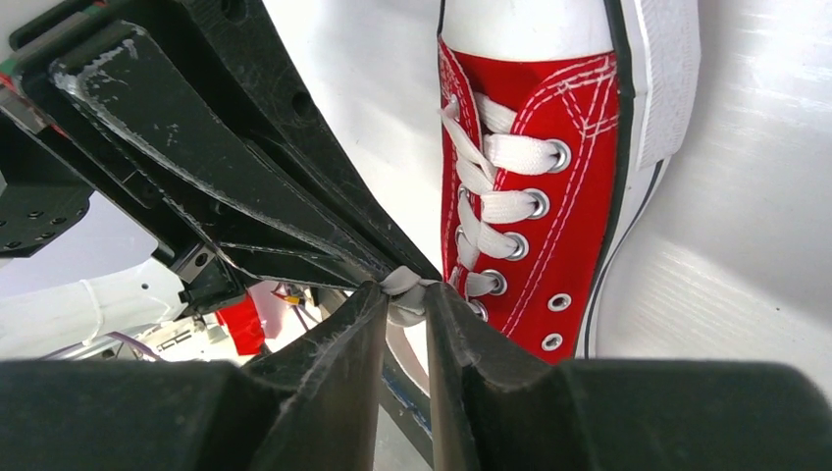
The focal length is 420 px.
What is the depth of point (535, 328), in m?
0.16
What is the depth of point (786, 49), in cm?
10.6
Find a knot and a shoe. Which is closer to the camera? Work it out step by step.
Knot: at (402, 285), depth ≈ 14.5 cm
Shoe: at (567, 73), depth ≈ 11.1 cm
Compare the depths: 11.1 < 14.5
Answer: shoe
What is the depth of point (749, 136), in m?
0.12
